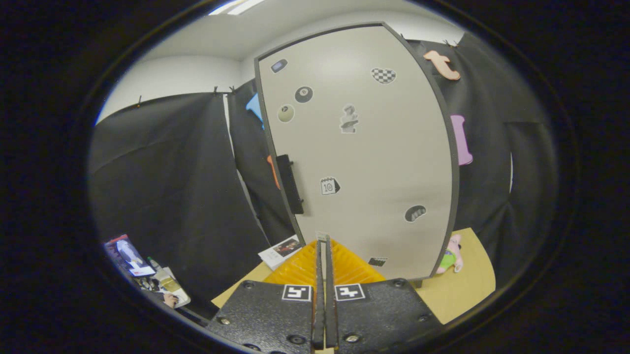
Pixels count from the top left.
Of pixel [256, 229] and pixel [356, 167], the one with the larger depth is pixel [256, 229].
The estimated depth of the shoe cabinet door @ [364, 147] from the camera is 0.254 meters.
Of pixel [248, 222] and pixel [285, 95], the one nearer the lens is pixel [285, 95].
